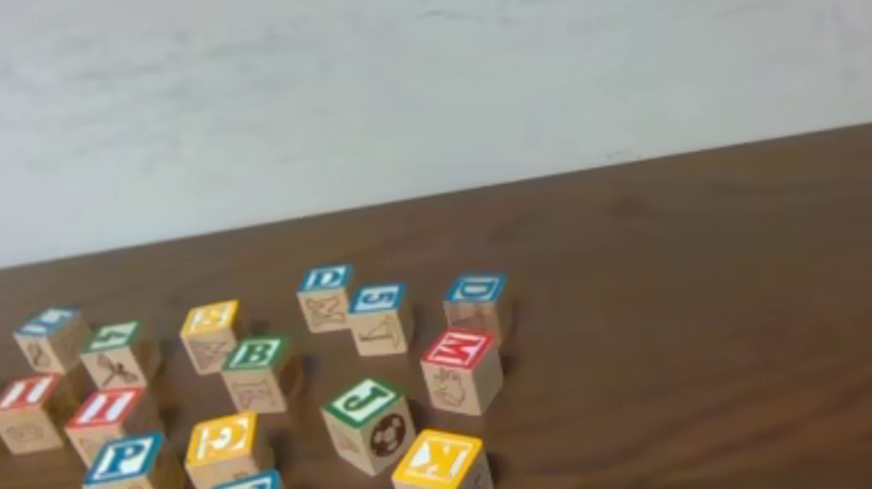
To slide the block @ x=444, y=476 toward the yellow-faced cube @ x=209, y=329, which way should I push it, left or right, from the camera's view? Format: JSON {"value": "left"}
If the image were rotated by two quarter turns, would the yellow-faced cube @ x=209, y=329 sit on the right or left? Format: JSON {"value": "right"}
